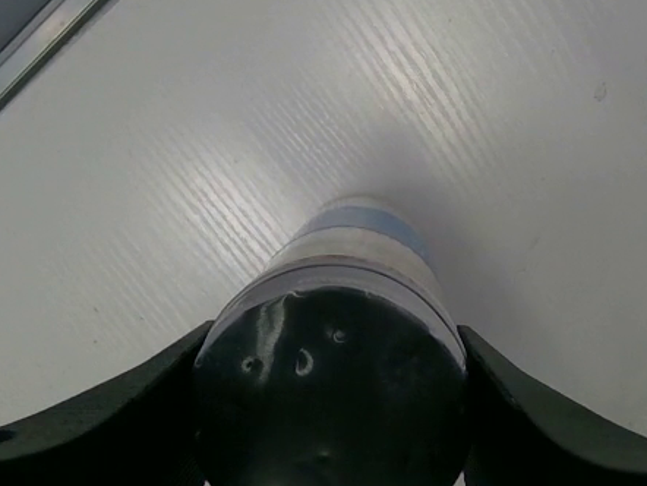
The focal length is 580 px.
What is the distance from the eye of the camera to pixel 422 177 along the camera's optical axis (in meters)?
0.24

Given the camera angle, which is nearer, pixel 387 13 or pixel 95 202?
pixel 387 13

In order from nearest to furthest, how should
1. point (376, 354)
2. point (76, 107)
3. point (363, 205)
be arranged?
point (376, 354) < point (363, 205) < point (76, 107)

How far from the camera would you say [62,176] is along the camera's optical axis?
26.3cm

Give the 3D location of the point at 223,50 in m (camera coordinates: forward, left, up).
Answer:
(0.244, 0.041, 0.080)

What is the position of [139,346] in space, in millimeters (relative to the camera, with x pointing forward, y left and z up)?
(273, 86, -49)

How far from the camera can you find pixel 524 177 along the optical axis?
0.24 meters

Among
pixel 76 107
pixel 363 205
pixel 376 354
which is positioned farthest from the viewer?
pixel 76 107

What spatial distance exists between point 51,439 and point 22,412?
24.8 cm

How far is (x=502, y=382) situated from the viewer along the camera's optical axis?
99mm

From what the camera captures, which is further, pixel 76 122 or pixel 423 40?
pixel 76 122

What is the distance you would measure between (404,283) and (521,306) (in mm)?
149

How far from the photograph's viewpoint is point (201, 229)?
259 mm

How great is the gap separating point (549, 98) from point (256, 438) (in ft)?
0.62

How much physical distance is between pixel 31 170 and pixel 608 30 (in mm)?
253

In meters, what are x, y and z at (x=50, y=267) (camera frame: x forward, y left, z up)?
(0.272, 0.126, -0.011)

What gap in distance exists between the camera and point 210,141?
0.825ft

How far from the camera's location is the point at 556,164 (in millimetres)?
235

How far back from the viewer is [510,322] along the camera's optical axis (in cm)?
24.9

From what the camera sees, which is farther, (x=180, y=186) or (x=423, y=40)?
(x=180, y=186)

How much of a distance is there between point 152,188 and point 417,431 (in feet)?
0.62

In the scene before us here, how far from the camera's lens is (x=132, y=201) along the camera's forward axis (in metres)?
0.26

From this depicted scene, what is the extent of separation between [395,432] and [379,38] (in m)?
0.18
